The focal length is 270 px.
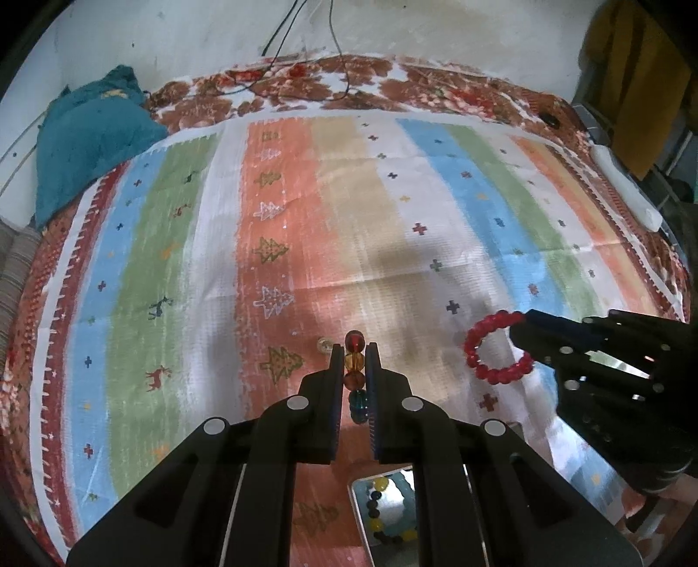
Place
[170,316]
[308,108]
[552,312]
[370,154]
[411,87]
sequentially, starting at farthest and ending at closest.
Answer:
[411,87] > [308,108] > [370,154] > [552,312] > [170,316]

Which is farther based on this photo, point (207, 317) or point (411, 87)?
point (411, 87)

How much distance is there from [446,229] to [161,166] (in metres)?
0.524

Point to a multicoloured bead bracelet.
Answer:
(354, 371)

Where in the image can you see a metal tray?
[362,515]

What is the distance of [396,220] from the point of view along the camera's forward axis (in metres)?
0.346

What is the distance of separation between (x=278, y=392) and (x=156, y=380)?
13.8 centimetres

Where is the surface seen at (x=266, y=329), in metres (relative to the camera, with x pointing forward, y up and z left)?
(0.256, -0.042, 0.087)

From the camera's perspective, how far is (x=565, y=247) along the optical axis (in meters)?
0.367

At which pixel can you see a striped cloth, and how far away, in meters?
(349, 196), 0.362 meters

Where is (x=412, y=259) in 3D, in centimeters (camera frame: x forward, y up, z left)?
(31.7, 3.4, -7.1)

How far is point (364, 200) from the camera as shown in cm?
36.1

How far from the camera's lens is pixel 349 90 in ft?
1.834

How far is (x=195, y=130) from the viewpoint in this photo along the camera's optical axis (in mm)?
444

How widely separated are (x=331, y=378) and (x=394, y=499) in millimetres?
180

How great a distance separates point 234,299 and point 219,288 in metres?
0.025

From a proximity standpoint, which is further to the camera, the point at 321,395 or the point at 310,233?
the point at 310,233

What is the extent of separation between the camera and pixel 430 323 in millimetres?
278

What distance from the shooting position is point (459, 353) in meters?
0.262

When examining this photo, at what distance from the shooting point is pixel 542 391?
238 millimetres
